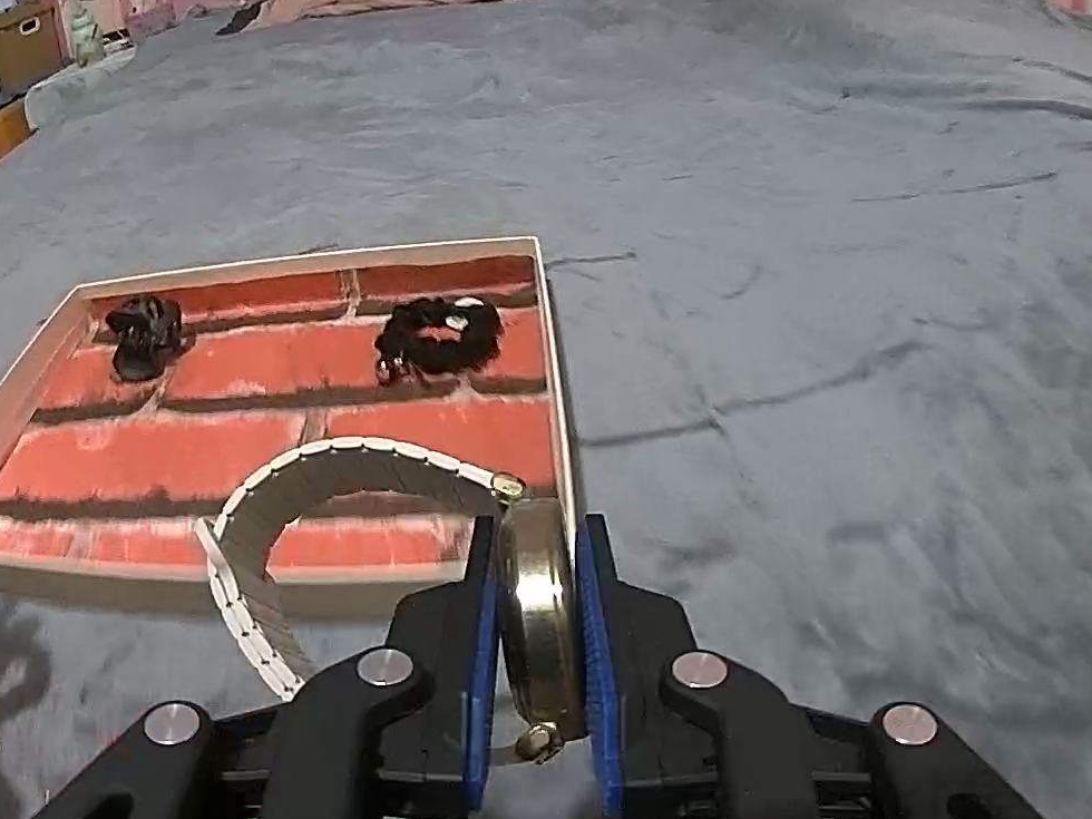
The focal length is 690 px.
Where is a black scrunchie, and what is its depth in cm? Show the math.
Pixel: (409, 349)
Endpoints: (376, 346), (501, 325)
Apparent span = sqrt((501 - 376)^2 + (346 - 325)^2) = 127 px
True span ≈ 7.0 cm
Distance from the camera = focal length * true span / apparent span = 690 * 7.0 / 127 = 38.0 cm
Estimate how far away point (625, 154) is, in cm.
60.0
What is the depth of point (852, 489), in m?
0.285
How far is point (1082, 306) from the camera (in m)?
0.326
